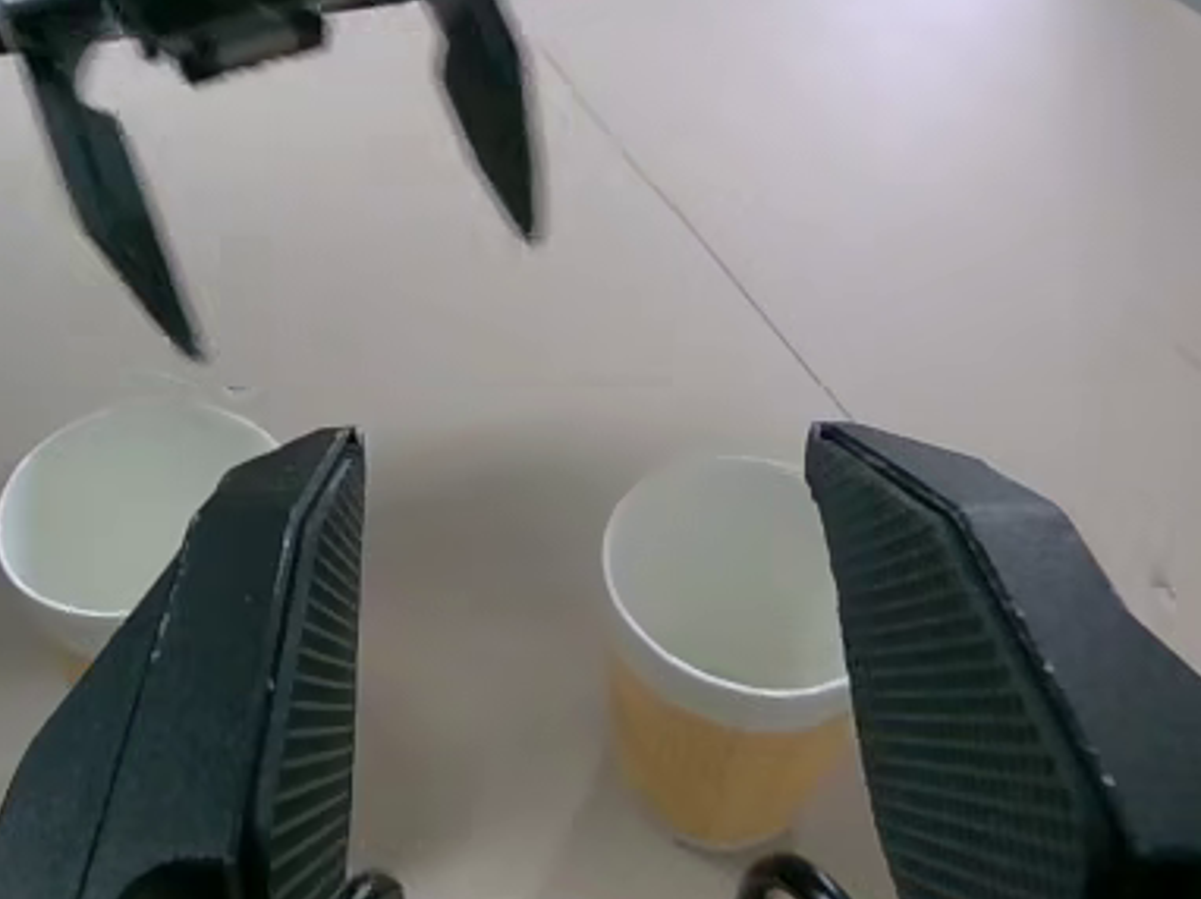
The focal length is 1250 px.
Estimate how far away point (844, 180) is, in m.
0.572
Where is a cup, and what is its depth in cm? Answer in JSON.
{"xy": [718, 579], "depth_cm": 31.5}
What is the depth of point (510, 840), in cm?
32.4
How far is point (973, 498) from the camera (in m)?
0.079
